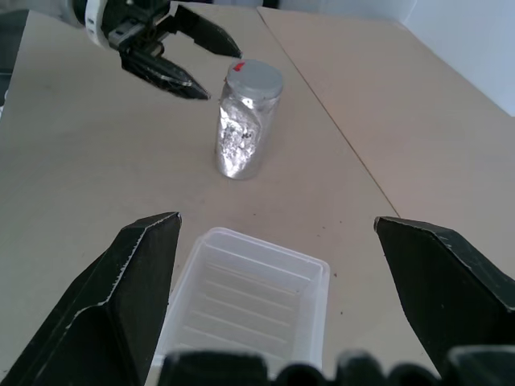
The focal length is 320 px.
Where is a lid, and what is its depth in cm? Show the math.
Position in the image: (254, 80)
Edge pixels: (228, 70), (282, 88)
Span in the image = √((282 − 228)² + (88 − 70)²) = 57 px
Physical span ≈ 4.8 cm
Depth = focal length × physical span / span in the image = 320 × 4.8 / 57 = 26.9 cm
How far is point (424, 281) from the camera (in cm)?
7.7
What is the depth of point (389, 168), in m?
0.421
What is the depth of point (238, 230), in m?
0.303
